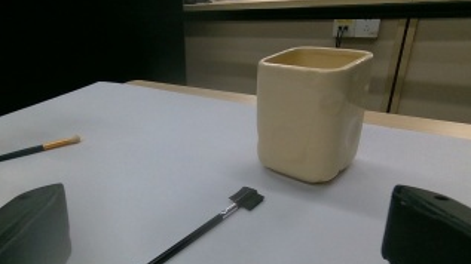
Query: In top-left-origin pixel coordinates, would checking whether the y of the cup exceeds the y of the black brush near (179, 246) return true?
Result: no
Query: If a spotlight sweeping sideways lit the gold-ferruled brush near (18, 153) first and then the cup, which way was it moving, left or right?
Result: right
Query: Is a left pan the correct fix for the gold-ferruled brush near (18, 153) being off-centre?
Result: yes
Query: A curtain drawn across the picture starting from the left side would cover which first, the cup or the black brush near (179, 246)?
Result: the black brush
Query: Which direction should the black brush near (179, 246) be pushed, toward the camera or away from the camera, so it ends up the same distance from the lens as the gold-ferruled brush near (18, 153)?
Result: away from the camera
